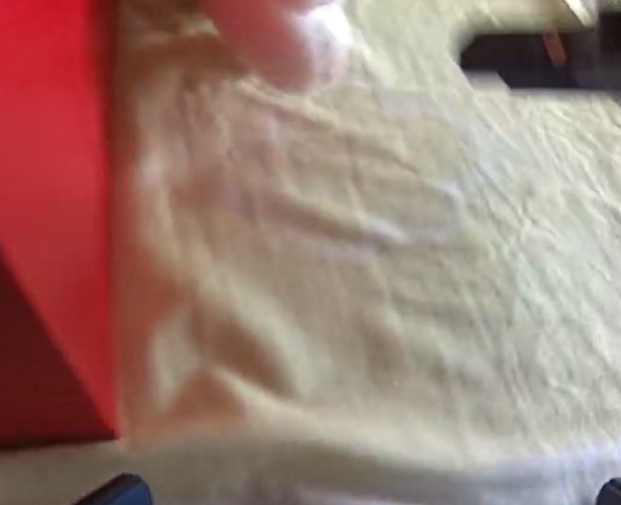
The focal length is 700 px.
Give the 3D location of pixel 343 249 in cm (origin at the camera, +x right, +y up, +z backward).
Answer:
(1.0, 0.1, -21.6)

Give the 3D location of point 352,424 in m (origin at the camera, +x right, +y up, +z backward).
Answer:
(0.011, -0.047, -0.187)

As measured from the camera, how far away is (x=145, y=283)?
20.5 centimetres

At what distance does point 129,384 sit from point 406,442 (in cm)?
7.9

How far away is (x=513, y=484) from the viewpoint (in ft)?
0.593

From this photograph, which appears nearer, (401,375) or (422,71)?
(401,375)

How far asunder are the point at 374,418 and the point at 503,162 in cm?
10.6

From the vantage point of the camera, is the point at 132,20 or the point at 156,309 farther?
the point at 132,20

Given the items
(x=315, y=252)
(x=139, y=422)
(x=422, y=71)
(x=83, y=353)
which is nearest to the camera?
(x=83, y=353)

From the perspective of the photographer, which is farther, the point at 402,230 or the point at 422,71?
the point at 422,71

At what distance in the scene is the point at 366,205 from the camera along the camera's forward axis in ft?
0.740

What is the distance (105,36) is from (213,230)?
0.259 feet

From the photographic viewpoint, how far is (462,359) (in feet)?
0.656

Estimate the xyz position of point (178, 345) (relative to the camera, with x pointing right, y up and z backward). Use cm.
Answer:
(-3.8, -2.6, -19.7)

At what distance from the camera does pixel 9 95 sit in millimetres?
105

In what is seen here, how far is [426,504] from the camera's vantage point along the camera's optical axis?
176mm

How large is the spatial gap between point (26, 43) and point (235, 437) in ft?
0.373

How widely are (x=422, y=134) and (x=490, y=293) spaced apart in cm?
6.5

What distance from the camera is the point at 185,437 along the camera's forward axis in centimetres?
18.1

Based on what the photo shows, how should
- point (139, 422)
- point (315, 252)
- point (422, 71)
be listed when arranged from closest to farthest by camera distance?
1. point (139, 422)
2. point (315, 252)
3. point (422, 71)

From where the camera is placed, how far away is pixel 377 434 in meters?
0.186

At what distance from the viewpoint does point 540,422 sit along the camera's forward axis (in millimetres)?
191

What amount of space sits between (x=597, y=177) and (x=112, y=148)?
6.75 inches
